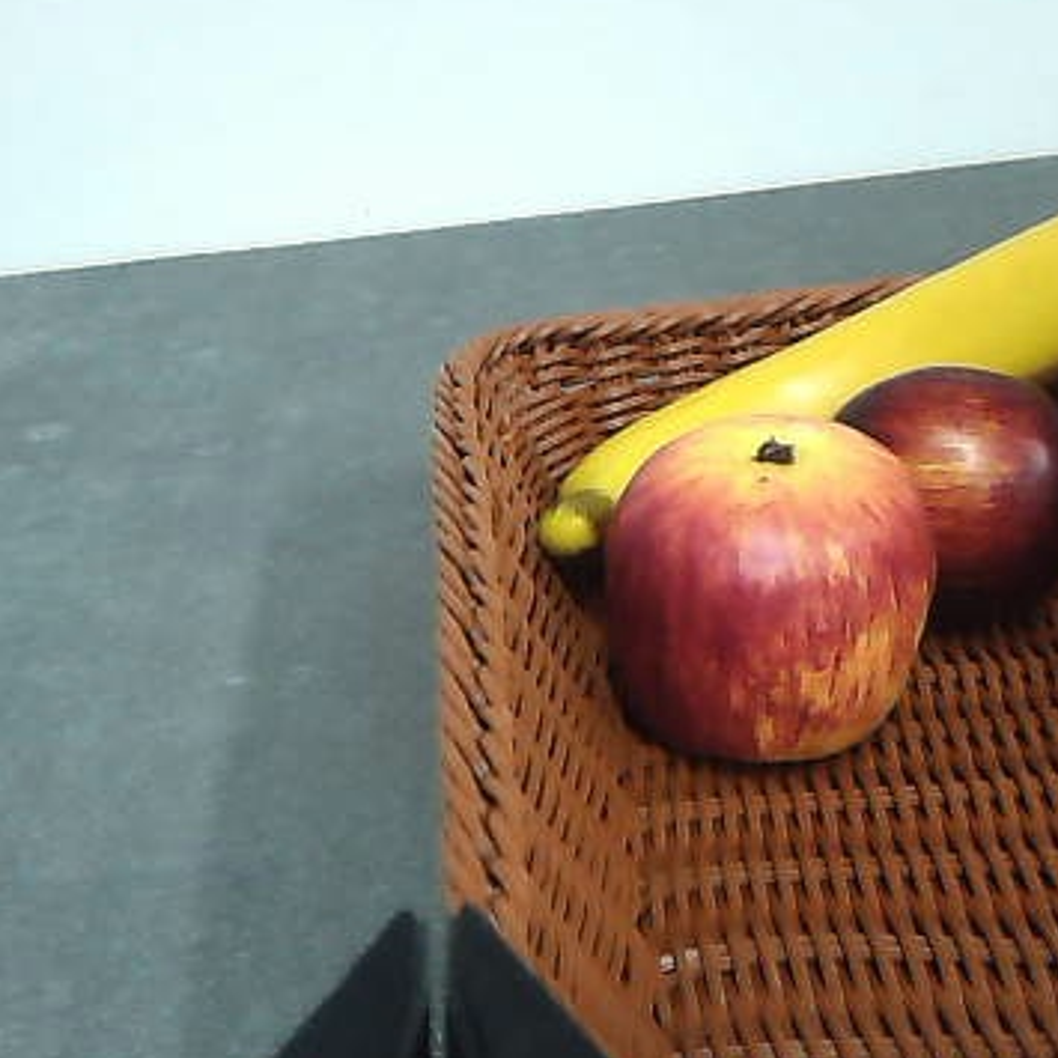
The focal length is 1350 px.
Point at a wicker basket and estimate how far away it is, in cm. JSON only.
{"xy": [1017, 964], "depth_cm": 25.2}
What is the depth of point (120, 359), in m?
0.599
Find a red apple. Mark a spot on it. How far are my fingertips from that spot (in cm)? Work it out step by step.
Where the fingertips would meet: pixel (450, 949), depth ≈ 12.3 cm
Red apple: pixel (770, 546), depth ≈ 26.7 cm
Ahead = object depth − fingertip depth = 26.7 − 12.3 = 14.4 cm
Right of the fingertips ≈ 6.4 cm
Down from the fingertips ≈ -4.5 cm
Straight-line distance = √(ahead² + right² + down²) = √(14.4² + 6.4² + (-4.5)²) = 16.4 cm
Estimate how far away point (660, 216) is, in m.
0.687
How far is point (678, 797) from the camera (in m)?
0.298
